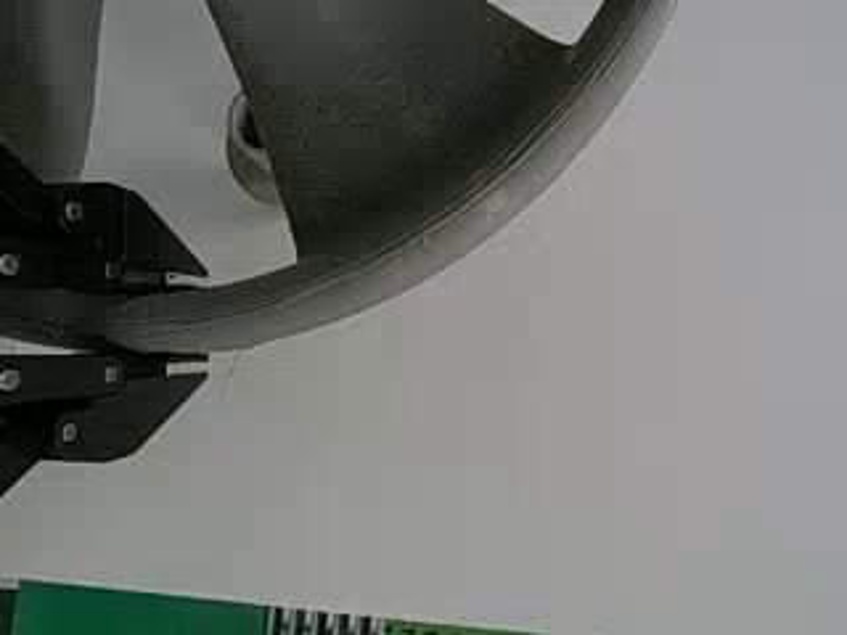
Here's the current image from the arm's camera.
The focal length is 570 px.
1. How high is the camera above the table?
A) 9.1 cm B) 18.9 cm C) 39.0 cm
C
